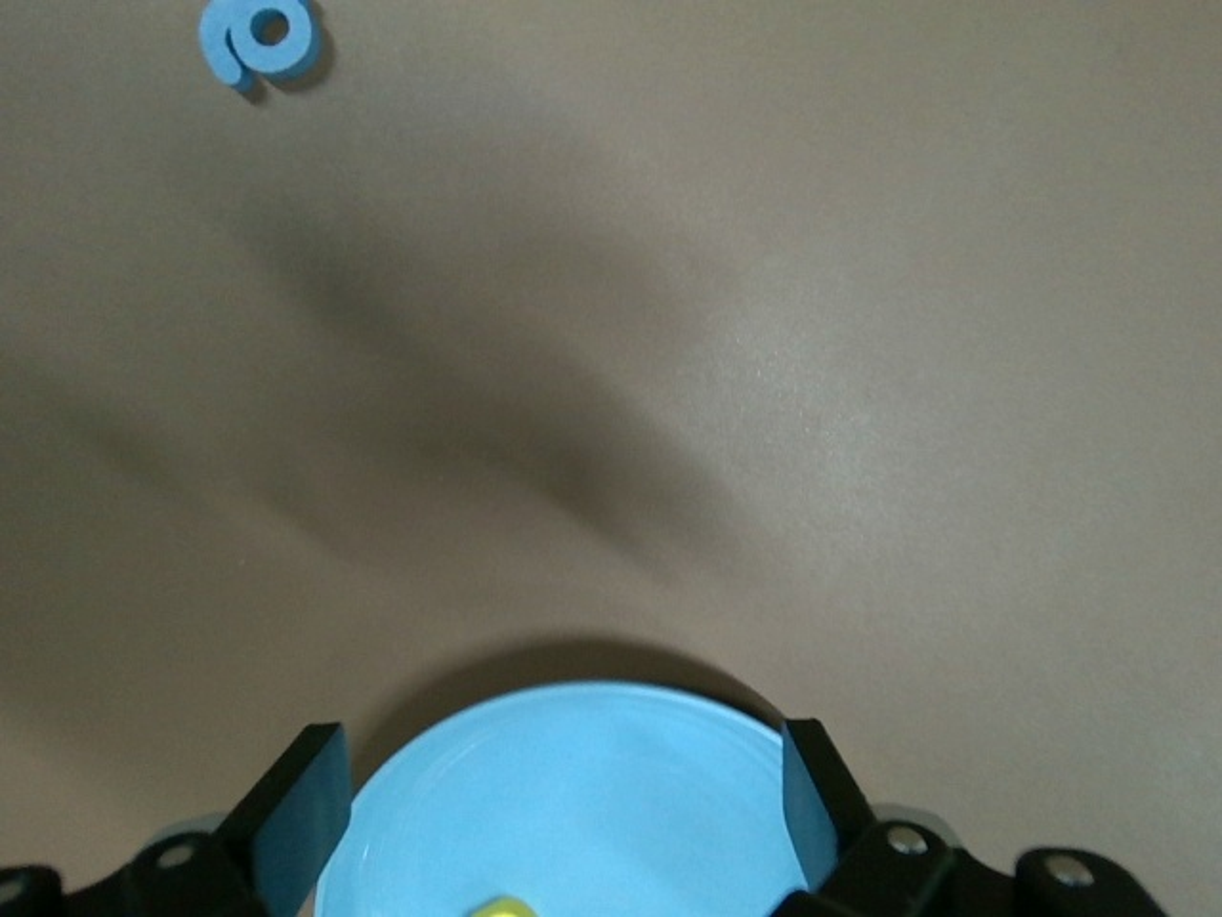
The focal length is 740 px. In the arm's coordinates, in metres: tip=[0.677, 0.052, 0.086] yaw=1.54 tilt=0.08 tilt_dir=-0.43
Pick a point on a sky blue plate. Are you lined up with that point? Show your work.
Sky blue plate: pixel (592, 797)
Spot straight below the gripper: (588, 589)
Offset right in the image ≈ 0.000 m
Offset up in the image ≈ -0.076 m
Image right, in the arm's axes = (cos(yaw), sin(yaw)) = (cos(1.54), sin(1.54)) = (0.031, 1.000)
Image up, in the arm's axes = (-sin(yaw), cos(yaw)) = (-1.000, 0.031)
Move = offset right × image right + offset up × image up = 0.000 × (0.031, 1.000) + (-0.076) × (-1.000, 0.031) = (0.076, -0.002) m
Goal = tip + move = (0.677, 0.052) + (0.076, -0.002) = (0.753, 0.050) m
Length of the move = √(0.076² + (-0.002)²) = 0.076 m
Lined up (within 0.02 m)? 0.076 ≥ 0.02, so no
